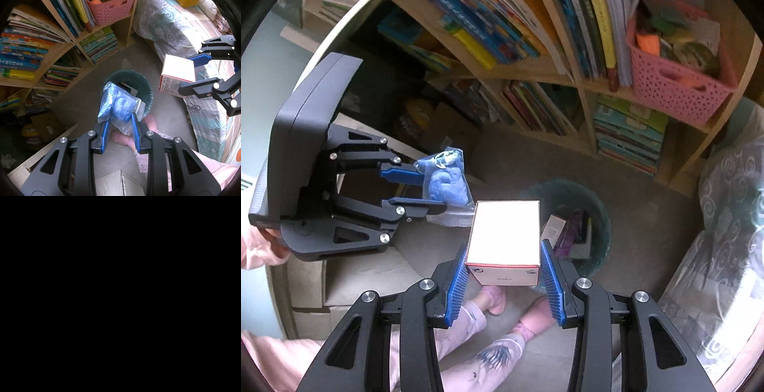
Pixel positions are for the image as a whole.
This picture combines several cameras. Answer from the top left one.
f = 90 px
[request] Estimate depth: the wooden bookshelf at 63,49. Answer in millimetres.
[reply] Maybe 290 millimetres.
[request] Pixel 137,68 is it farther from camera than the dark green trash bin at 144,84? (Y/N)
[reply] Y.
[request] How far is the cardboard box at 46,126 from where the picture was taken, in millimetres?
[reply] Approximately 452 millimetres.
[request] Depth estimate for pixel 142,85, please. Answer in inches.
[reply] Estimated at 18.7 inches.
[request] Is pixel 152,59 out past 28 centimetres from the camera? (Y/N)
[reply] Y.
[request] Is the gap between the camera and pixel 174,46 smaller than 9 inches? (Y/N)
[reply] N.
